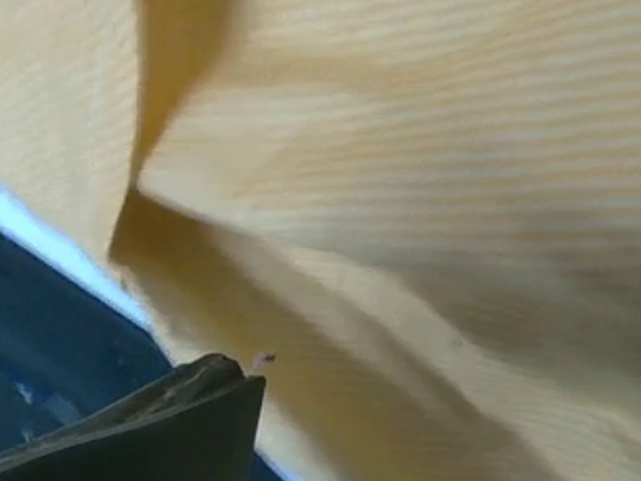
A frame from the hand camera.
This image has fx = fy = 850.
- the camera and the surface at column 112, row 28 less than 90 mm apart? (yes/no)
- no
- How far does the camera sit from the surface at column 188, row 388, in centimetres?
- 13.0 cm from the camera.
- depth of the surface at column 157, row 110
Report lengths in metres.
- Estimated at 0.178 m.
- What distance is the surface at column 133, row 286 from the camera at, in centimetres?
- 19.9 cm or so.
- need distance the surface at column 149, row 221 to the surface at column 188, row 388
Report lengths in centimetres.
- 7.7 cm
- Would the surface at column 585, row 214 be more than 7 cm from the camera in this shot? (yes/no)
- yes
